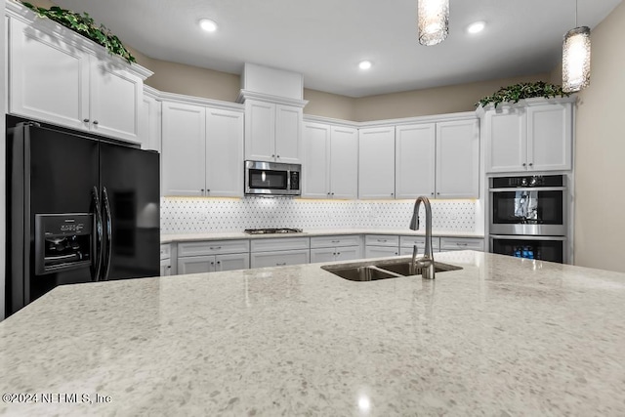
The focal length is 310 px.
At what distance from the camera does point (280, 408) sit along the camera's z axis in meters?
0.46

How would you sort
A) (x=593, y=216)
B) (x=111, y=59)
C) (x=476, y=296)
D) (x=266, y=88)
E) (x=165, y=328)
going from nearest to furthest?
(x=165, y=328)
(x=476, y=296)
(x=111, y=59)
(x=593, y=216)
(x=266, y=88)

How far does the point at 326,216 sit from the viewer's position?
455 cm

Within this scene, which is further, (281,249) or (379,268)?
(281,249)

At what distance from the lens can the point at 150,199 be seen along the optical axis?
250cm

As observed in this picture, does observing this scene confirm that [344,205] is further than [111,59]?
Yes

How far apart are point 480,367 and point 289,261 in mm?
3111

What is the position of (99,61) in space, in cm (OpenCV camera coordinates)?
(-165, -114, 237)

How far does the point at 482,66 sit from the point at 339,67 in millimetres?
1727

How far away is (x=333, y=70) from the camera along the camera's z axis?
12.6ft

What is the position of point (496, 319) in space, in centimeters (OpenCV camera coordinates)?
(49, 30, 82)

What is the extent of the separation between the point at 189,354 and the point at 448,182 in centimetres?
395

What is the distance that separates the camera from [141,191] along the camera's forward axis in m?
2.41

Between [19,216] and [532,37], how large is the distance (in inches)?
173

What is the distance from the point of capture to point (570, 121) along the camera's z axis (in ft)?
10.8

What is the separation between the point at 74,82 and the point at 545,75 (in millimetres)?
4946

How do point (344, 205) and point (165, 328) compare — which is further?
point (344, 205)

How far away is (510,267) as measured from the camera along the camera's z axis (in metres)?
1.53

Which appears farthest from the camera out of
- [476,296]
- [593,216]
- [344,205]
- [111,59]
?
[344,205]

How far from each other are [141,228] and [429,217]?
215 centimetres

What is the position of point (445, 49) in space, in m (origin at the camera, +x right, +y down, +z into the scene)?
(1.44, -1.72, 3.31)

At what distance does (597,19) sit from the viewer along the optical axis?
2.75 metres

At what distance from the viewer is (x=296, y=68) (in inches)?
150
